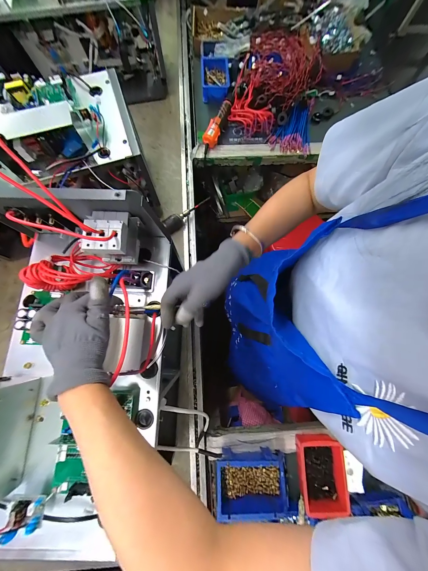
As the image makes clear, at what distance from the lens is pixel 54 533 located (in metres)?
0.300

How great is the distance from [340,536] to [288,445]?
17.79 inches

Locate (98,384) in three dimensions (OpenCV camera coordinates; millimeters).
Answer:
(-127, 110, 226)

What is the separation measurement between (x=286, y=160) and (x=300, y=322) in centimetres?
72.0

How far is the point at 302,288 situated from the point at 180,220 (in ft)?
1.583

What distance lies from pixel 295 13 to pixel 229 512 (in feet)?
5.160

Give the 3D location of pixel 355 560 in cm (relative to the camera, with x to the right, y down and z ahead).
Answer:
(8.9, 17.3, 12.8)

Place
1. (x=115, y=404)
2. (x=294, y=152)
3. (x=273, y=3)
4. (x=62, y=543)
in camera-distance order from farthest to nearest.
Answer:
(x=273, y=3), (x=294, y=152), (x=62, y=543), (x=115, y=404)

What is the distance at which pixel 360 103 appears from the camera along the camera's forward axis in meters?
0.787

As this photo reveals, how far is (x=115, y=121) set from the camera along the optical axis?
1.474ft

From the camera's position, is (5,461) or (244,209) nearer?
(5,461)

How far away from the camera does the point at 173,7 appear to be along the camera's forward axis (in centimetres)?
94.6

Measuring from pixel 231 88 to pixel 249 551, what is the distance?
1097 mm

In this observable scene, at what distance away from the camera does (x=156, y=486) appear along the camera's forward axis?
179 mm

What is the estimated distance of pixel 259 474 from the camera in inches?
19.02

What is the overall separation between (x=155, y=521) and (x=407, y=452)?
7.74 inches

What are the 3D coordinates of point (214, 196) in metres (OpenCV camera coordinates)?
(0.002, -0.483, 1.108)

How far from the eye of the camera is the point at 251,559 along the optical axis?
14.5 cm

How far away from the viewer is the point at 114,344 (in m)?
0.281

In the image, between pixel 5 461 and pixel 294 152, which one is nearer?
pixel 5 461

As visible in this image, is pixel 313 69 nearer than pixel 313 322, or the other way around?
pixel 313 322

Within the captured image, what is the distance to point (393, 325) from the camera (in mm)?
156

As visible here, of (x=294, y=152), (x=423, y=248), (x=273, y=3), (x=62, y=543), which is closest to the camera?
(x=423, y=248)
